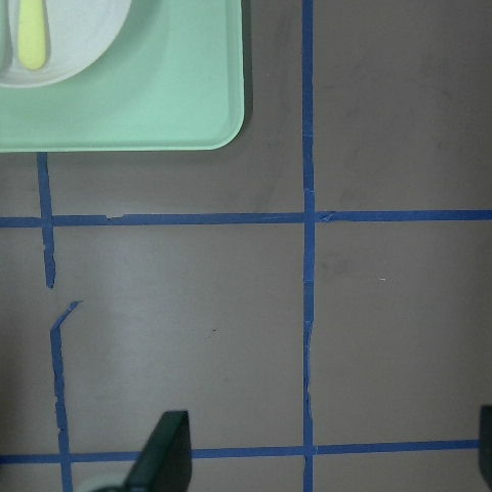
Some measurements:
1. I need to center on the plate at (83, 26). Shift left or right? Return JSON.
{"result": "left"}
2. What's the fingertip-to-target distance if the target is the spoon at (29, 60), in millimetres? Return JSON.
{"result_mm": 414}
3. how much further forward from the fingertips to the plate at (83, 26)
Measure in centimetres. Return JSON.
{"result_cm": 27.4}
